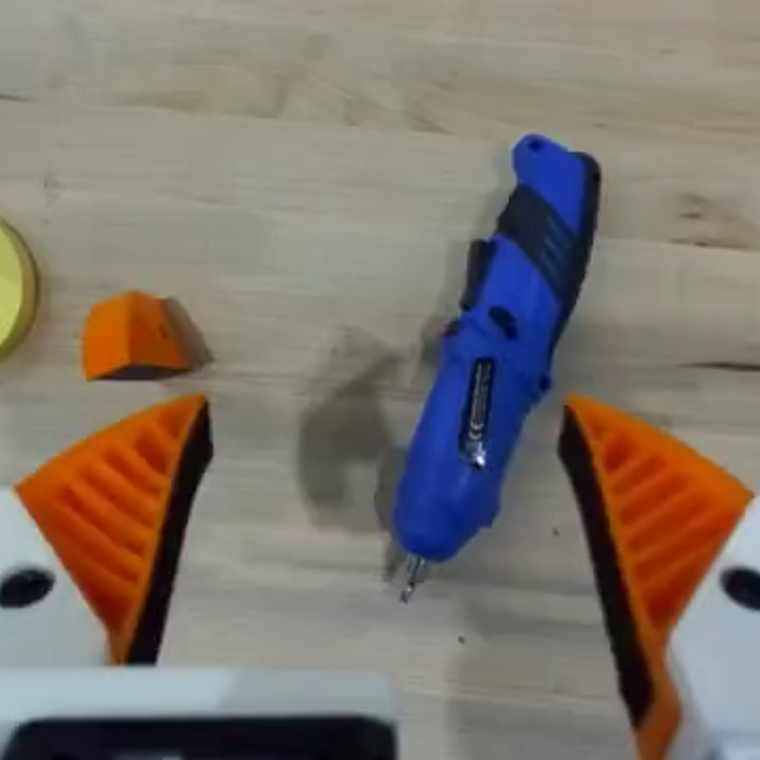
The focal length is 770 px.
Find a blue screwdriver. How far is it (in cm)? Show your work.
Pixel: (528, 264)
Endpoints: (434, 563), (563, 148)
Span in the image = √((563 - 434)² + (563 - 148)²) = 435 px
True span ≈ 20.2 cm
Depth = focal length · true span / span in the image = 770 · 20.2 / 435 = 35.8 cm
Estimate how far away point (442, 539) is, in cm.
35.2
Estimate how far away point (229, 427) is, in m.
0.40
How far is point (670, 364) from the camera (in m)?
0.39
